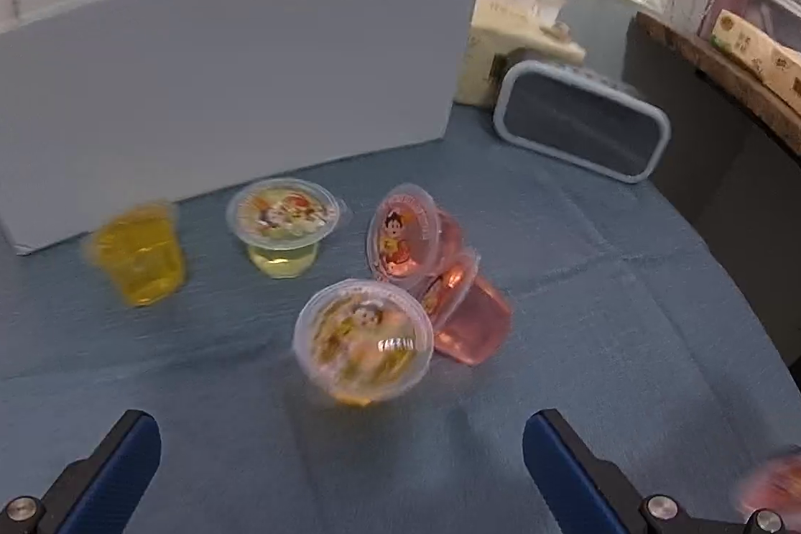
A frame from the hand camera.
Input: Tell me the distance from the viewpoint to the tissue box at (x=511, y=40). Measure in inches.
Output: 11
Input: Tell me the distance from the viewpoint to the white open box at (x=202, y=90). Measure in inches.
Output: 7
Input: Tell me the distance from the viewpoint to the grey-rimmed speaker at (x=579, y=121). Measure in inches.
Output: 11
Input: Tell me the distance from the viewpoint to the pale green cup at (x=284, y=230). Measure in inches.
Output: 7
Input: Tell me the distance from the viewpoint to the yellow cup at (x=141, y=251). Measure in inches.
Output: 7
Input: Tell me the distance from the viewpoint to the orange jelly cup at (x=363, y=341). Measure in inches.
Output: 6
